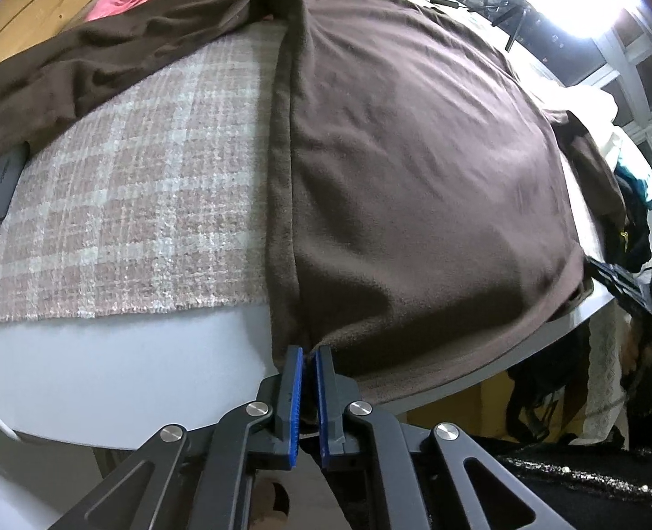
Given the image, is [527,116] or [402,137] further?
[527,116]

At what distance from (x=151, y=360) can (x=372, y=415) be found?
0.362 feet

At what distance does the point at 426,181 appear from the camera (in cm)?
17.2

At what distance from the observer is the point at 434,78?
21.2 centimetres

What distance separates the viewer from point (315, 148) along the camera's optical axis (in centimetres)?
15.3

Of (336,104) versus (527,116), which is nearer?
(336,104)

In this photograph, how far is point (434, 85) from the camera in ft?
0.683

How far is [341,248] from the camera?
14.1 cm

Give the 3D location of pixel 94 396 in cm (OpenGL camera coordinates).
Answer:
(-12.6, -7.0, -9.9)

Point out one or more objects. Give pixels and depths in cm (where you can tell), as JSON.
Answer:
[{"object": "brown garment", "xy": [404, 177], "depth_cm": 16.5}, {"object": "pink fabric", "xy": [133, 0]}, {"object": "plaid woven cloth", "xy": [133, 209], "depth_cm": 12.9}]

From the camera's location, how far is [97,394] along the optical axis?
0.100 meters

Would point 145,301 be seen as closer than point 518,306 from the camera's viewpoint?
Yes

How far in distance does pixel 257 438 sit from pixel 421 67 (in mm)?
305

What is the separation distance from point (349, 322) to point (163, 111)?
0.601 feet

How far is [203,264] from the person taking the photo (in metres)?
0.134

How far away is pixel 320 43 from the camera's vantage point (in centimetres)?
17.8

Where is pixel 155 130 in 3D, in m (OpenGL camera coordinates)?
(-0.110, 0.091, -0.143)

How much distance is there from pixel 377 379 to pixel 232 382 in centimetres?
7.5
